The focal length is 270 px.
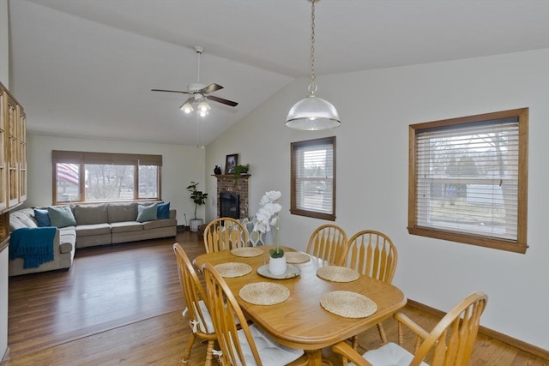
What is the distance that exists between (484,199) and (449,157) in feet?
1.64

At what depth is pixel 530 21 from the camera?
1.81 metres

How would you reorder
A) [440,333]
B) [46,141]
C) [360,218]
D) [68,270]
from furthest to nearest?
1. [46,141]
2. [68,270]
3. [360,218]
4. [440,333]

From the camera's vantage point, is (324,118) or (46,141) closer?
(324,118)

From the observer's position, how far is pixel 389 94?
3.15 meters

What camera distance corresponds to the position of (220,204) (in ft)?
21.7

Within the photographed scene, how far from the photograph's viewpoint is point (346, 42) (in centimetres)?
256

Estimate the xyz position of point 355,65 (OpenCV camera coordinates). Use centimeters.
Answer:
(95, -138, 321)

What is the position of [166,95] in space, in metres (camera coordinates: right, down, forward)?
(-1.75, -1.43, 4.45)

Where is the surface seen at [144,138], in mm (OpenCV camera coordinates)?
(-3048, -1046, 6406)

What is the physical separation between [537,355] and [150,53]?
483 centimetres

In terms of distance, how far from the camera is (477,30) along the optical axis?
202cm

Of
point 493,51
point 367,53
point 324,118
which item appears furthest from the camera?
point 367,53

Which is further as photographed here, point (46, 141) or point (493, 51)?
point (46, 141)

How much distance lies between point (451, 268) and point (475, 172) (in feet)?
3.15

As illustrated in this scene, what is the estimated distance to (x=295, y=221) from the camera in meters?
4.47

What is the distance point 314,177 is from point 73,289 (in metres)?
3.54

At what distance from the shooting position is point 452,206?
2.75 metres

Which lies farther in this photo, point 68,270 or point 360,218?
point 68,270

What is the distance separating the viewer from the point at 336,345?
1275mm

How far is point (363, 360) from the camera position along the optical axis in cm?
121

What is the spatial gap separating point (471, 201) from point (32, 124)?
6820 mm

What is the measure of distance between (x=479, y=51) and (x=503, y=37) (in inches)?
12.1
